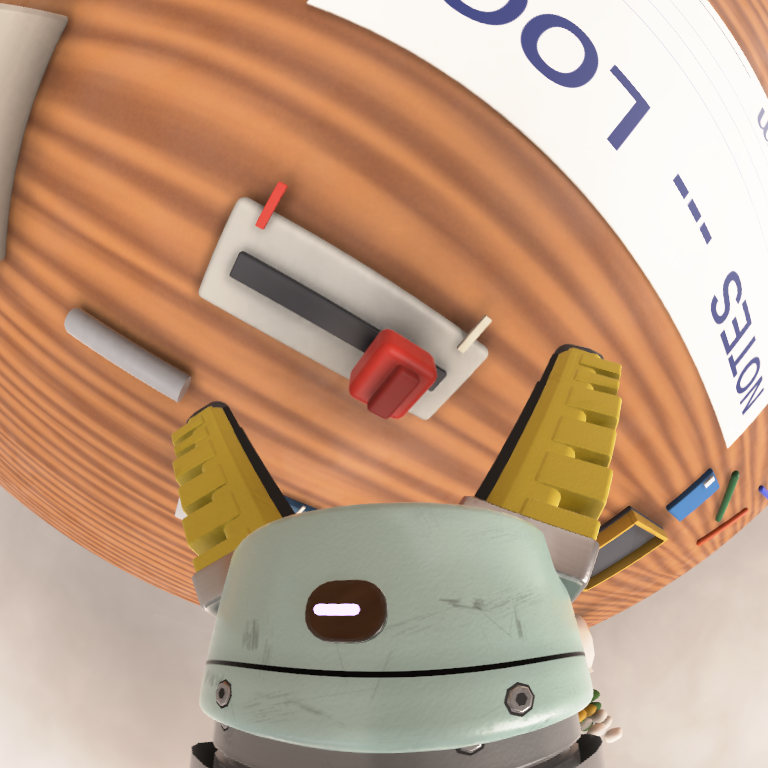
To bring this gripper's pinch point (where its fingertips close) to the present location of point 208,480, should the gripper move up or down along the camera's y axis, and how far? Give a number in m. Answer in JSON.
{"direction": "down", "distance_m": 0.017}

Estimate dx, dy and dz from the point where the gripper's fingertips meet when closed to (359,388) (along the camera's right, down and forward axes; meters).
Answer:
(-0.011, -0.007, 0.009)

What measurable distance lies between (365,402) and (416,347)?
0.03 metres

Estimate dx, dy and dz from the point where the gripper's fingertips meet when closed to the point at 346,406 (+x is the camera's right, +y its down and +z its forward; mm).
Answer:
(-22, 3, 60)

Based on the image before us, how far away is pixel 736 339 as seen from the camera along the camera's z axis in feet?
0.48

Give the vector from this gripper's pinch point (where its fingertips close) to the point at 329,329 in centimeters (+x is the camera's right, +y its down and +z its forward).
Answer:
(-2.5, -3.2, 2.2)

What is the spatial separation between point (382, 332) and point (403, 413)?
3.3 centimetres

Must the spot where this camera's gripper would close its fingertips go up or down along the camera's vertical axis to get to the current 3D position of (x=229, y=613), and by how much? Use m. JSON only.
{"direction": "down", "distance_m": 0.025}

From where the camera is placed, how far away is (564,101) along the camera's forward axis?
9.0cm

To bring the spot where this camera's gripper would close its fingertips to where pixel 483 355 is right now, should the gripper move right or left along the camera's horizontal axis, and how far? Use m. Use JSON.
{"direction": "right", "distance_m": 0.044}

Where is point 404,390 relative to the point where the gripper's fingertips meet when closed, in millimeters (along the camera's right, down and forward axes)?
(5, -6, 1)

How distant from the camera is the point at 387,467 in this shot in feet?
0.67

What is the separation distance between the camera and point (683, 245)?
11.8 cm

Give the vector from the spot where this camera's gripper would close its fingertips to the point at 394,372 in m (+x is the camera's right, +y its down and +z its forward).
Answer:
(0.002, -0.013, -0.001)

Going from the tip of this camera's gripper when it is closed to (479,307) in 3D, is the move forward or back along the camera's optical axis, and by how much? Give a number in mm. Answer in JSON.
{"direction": "forward", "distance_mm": 29}

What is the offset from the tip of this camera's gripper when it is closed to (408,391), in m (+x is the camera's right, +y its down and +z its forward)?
(0.007, -0.006, 0.002)

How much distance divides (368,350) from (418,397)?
0.03m

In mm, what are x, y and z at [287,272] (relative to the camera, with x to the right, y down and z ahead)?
(-39, -45, 129)

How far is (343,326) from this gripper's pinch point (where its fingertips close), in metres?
0.04

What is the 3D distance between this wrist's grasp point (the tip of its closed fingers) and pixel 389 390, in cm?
0.7
